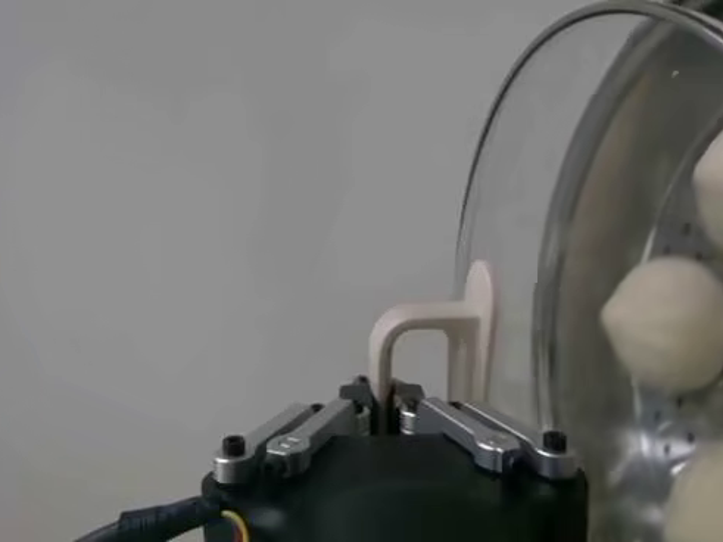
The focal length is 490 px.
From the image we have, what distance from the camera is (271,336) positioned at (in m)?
0.578

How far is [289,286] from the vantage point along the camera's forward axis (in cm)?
57.2

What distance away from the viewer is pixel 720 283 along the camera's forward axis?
274 millimetres

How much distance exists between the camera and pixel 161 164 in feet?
1.830

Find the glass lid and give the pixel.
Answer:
(526,221)

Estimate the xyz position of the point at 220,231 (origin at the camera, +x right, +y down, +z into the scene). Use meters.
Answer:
(-0.166, -0.045, 0.566)

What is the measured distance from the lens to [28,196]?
0.559 m

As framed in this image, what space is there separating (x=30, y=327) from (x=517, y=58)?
0.650 m

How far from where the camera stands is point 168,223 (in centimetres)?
56.4

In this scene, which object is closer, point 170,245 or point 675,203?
point 675,203

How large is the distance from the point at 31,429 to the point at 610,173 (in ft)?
2.237

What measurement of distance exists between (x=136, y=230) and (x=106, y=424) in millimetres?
244

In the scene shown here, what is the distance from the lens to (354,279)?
1.874 ft

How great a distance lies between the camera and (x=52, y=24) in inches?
21.29

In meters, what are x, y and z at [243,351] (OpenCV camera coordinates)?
(-0.142, 0.097, 0.580)

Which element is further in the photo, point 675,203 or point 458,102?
point 458,102

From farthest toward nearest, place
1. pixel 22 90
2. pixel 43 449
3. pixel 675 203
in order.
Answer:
pixel 43 449 > pixel 22 90 > pixel 675 203

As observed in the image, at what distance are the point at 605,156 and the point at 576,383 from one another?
15.0 centimetres
